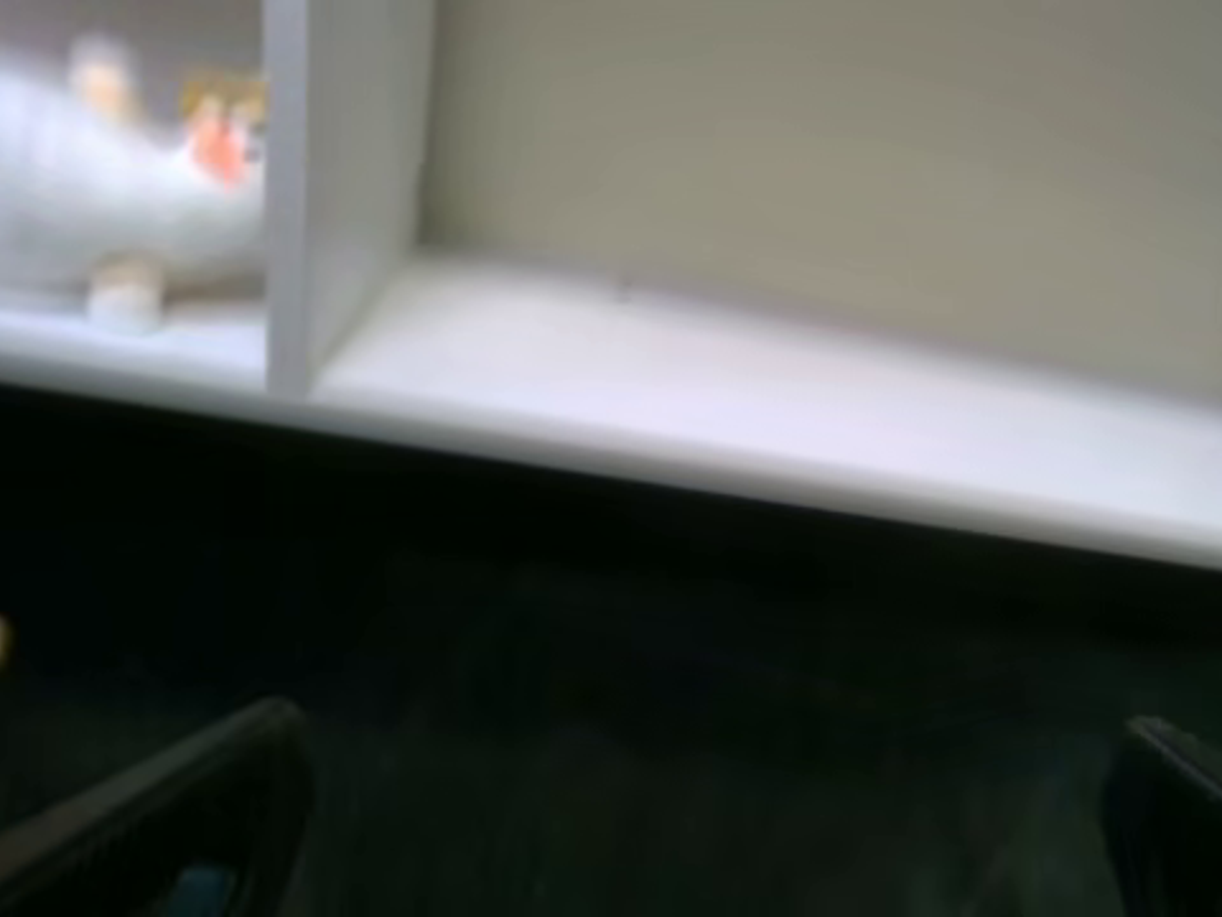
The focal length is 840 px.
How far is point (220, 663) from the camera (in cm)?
29.4
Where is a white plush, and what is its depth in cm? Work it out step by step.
Pixel: (54, 189)
Edges: (56, 295), (101, 115)
Apparent size = √((101 - 56)² + (295 - 115)²) = 186 px
Physical size ≈ 6.6 cm
Distance from the camera = focal length × physical size / apparent size = 840 × 6.6 / 186 = 29.8 cm
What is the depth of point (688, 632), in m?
0.368
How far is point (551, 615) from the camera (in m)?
0.357
